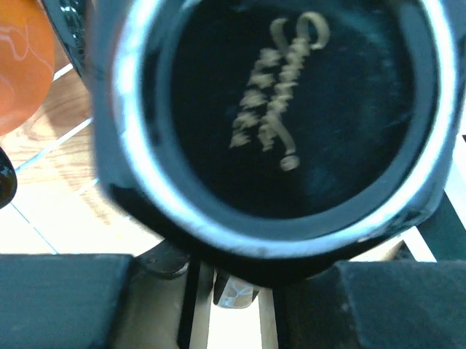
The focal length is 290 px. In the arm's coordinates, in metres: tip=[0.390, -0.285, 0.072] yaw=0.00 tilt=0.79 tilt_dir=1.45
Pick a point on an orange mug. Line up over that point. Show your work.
Orange mug: pixel (18, 58)
Where the gripper would land: (228, 195)
Error right in the picture ≈ -0.092 m
Error up in the picture ≈ 0.068 m
Picture right, in the arm's axes = (cos(yaw), sin(yaw)) = (cos(0.00), sin(0.00)) = (1.000, 0.000)
Picture up, in the arm's axes = (-sin(yaw), cos(yaw)) = (0.000, 1.000)
Move = error right · picture right + error up · picture up = -0.092 · (1.000, 0.000) + 0.068 · (0.000, 1.000) = (-0.092, 0.068) m
Goal = tip + move = (0.390, -0.285) + (-0.092, 0.068) = (0.298, -0.217) m
Distance to move = √((-0.092)² + 0.068²) = 0.114 m
Lined up before the move (within 0.02 m)? 0.114 ≥ 0.02, so no
